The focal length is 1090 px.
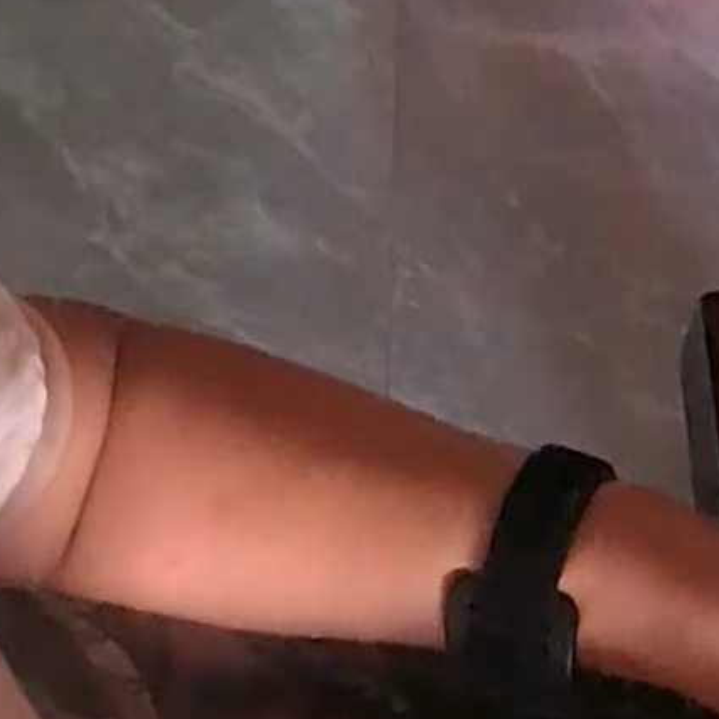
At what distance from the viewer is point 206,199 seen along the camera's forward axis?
46.53 inches

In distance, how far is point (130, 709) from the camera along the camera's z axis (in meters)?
0.368

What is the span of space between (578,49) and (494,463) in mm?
994

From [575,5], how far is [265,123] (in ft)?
1.218

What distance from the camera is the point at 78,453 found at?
1.030ft

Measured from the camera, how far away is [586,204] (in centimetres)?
110.8

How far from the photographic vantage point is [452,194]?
3.752 feet

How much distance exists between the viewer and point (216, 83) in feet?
4.010

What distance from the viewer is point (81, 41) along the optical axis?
1270 millimetres

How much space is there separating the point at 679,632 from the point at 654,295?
841mm

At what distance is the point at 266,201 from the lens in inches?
46.24

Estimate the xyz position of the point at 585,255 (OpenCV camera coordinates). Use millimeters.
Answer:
(232, -107, 1088)

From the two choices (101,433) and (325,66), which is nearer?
(101,433)

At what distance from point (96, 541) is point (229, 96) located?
3.148 feet

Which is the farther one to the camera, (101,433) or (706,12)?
(706,12)

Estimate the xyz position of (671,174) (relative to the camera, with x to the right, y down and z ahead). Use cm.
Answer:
(32.8, -19.6, 110.5)

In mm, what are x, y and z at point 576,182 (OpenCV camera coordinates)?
(231, -188, 1125)

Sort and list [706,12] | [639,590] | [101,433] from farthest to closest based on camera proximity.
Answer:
[706,12] → [101,433] → [639,590]

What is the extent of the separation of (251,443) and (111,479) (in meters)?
0.040

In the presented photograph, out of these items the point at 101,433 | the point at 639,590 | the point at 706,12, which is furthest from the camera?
the point at 706,12

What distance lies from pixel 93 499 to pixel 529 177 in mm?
890

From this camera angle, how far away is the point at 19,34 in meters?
1.297

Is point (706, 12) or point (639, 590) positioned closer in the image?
point (639, 590)
